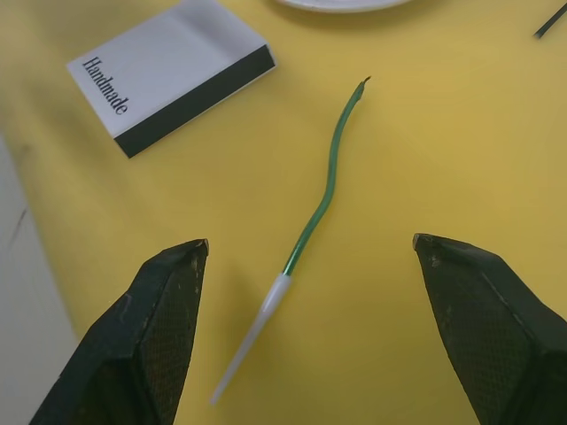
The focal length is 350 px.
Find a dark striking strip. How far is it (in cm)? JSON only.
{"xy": [251, 66], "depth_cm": 16.2}
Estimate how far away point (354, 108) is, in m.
0.147
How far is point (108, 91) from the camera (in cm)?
16.4
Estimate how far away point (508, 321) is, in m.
0.062
